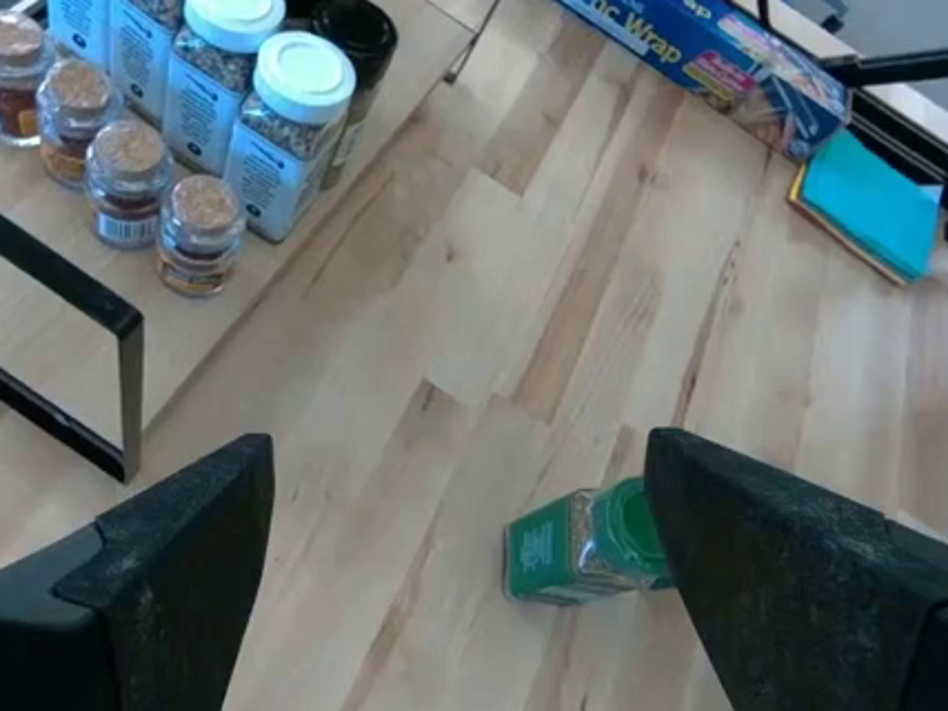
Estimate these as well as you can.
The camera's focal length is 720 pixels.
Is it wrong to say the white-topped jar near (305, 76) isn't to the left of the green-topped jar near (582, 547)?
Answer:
Yes.
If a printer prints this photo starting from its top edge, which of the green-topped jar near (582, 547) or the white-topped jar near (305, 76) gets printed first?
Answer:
The white-topped jar.
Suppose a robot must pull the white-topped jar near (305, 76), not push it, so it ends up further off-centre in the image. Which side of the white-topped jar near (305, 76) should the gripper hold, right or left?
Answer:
Left.
